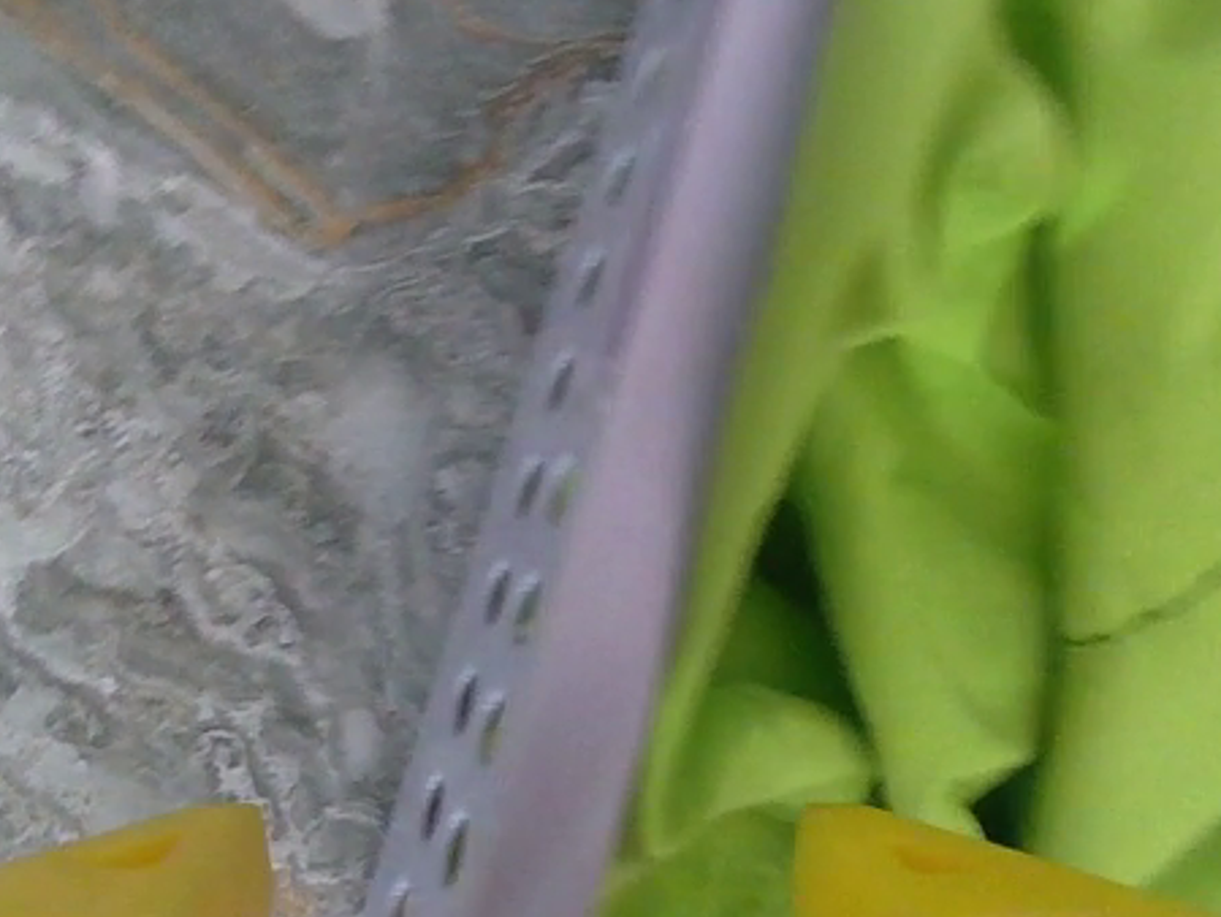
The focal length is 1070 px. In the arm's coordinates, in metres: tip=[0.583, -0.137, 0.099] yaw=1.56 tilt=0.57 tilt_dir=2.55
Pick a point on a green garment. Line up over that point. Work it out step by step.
Green garment: pixel (1029, 514)
Spot straight below the gripper: (373, 702)
Offset right in the picture: about 0.060 m
Offset up in the picture: about 0.030 m
Picture right, in the arm's axes = (cos(yaw), sin(yaw)) = (cos(1.56), sin(1.56)) = (0.011, 1.000)
Picture up, in the arm's axes = (-sin(yaw), cos(yaw)) = (-1.000, 0.011)
Move = offset right * picture right + offset up * picture up = 0.060 * (0.011, 1.000) + 0.030 * (-1.000, 0.011) = (-0.029, 0.060) m
New position = tip + move = (0.583, -0.137) + (-0.029, 0.060) = (0.554, -0.077) m
Length of the move = sqrt((-0.029)^2 + 0.060^2) = 0.067 m
Already lined up (within 0.02 m)? 0.067 >= 0.02, so no
